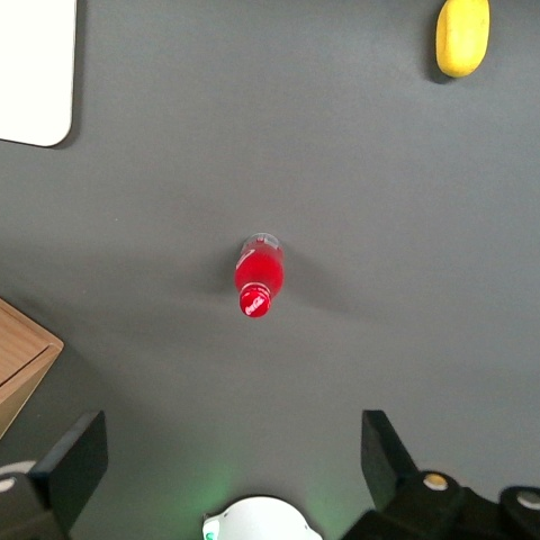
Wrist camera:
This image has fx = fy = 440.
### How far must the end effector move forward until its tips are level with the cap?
The cap: 225 mm.

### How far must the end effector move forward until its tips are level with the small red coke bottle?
The small red coke bottle: 275 mm.

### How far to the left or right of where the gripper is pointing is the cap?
About 7 mm right, I think.

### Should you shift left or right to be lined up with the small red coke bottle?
Right, judging by the image.

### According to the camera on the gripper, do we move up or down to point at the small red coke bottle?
In the picture, up.

